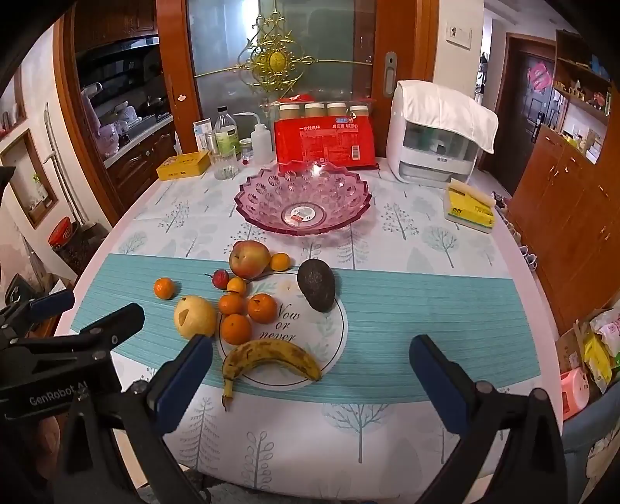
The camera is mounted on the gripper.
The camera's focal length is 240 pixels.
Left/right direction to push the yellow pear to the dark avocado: right.
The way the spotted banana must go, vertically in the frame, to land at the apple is up.
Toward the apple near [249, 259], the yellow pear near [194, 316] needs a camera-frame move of 6.8 cm right, 8.2 cm up and 6.3 cm forward.
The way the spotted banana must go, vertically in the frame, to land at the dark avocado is up.
